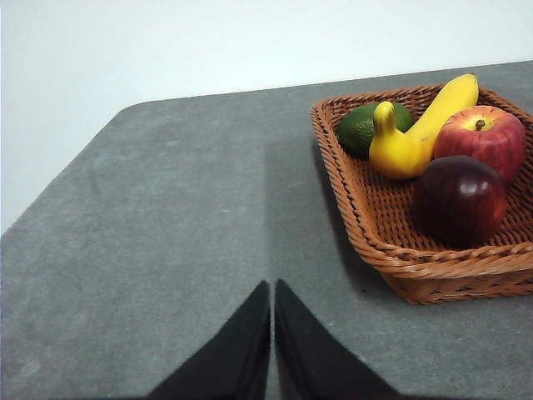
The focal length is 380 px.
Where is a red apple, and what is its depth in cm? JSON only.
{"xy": [460, 203], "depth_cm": 25.8}
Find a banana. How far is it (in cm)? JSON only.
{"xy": [400, 156], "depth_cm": 32.4}
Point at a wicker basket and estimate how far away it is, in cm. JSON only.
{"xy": [426, 271], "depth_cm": 20.5}
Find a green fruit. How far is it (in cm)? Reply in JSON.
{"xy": [356, 127], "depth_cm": 39.5}
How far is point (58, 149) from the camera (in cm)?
75.7
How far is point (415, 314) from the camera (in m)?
0.251
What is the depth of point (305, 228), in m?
0.339
